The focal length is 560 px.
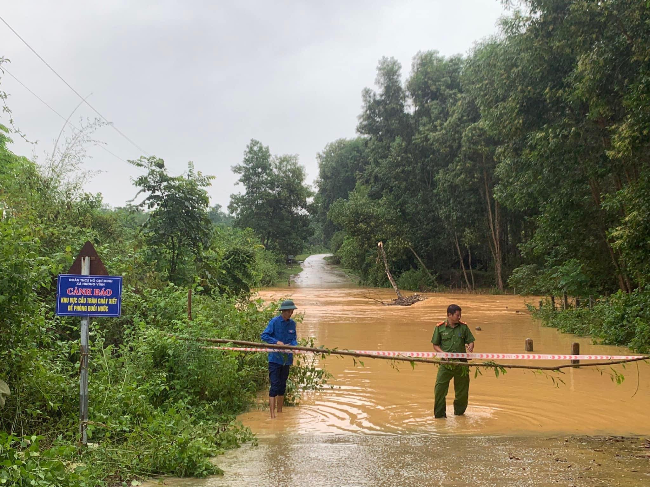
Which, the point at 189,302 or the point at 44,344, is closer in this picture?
the point at 44,344

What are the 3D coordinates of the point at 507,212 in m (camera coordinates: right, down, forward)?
(11.61, -1.99, 35.97)

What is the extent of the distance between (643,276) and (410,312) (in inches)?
510

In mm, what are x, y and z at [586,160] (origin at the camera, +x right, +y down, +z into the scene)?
(7989, -2524, 17219)

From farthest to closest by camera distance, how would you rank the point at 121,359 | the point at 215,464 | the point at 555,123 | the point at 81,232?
the point at 555,123 > the point at 81,232 > the point at 121,359 > the point at 215,464

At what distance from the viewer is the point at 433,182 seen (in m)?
39.8

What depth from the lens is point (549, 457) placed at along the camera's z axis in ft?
19.2

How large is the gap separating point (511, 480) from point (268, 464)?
7.70 ft

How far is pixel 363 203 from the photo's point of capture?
4275 cm

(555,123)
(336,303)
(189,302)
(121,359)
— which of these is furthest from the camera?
(336,303)

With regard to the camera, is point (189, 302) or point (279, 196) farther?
point (279, 196)

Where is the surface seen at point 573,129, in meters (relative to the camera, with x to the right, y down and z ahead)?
(7.20, -3.30, 16.31)

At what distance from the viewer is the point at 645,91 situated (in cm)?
1246

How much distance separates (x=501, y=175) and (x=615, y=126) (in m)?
8.49

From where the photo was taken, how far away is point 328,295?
125ft

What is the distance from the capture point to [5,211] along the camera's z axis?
952 cm

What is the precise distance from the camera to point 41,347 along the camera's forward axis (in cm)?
754

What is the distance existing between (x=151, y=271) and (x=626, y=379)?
1021 cm

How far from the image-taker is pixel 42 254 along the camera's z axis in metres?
8.98

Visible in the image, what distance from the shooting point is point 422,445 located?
6520 mm

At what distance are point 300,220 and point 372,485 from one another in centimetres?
5880

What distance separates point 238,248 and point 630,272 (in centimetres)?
1113

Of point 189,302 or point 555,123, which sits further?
point 555,123
